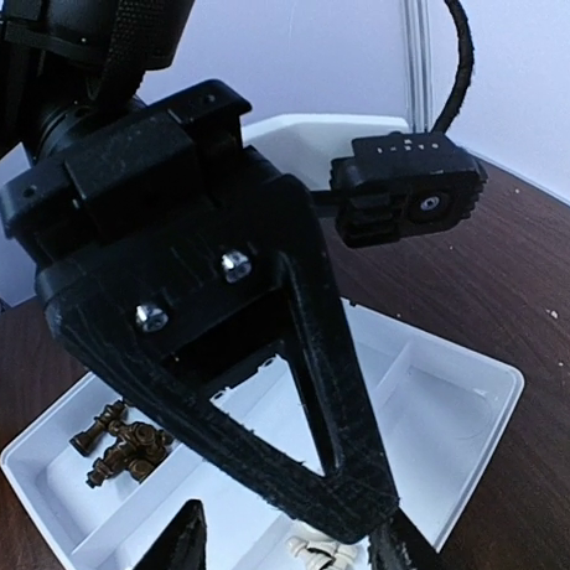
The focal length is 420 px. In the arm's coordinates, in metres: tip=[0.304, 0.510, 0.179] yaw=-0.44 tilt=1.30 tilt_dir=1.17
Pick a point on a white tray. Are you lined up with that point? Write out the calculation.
White tray: at (445, 399)
Spot straight below the gripper: (289, 519)
Error right in the image ≈ 0.089 m
Error up in the image ≈ 0.130 m
Image right, in the arm's axes = (cos(yaw), sin(yaw)) = (cos(-0.44), sin(-0.44)) = (0.905, -0.426)
Image up, in the arm's axes = (-sin(yaw), cos(yaw)) = (0.426, 0.905)
Move = error right * image right + error up * image up = 0.089 * (0.905, -0.426) + 0.130 * (0.426, 0.905) = (0.136, 0.080) m
Goal = tip + move = (0.304, 0.510) + (0.136, 0.080) = (0.440, 0.590) m
Distance to move = sqrt(0.136^2 + 0.080^2) = 0.158 m
Lined up (within 0.02 m)? 0.158 >= 0.02, so no
